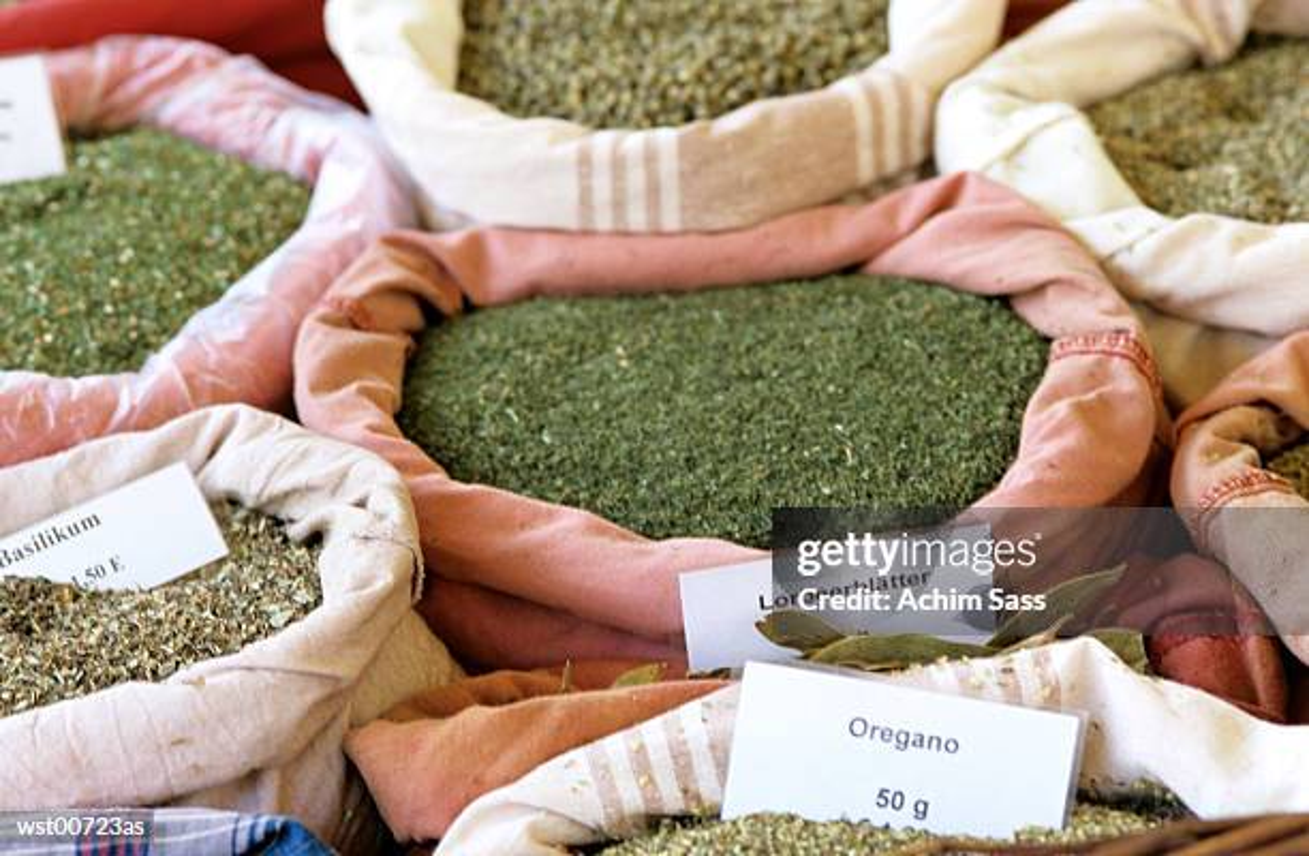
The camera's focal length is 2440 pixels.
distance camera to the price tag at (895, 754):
24.4 inches
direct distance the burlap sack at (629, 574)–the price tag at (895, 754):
4.2 inches
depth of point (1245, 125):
33.3 inches
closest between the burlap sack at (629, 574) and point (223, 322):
The burlap sack at (629, 574)
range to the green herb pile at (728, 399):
29.7 inches
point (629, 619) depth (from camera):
27.3 inches
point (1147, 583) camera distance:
27.6 inches
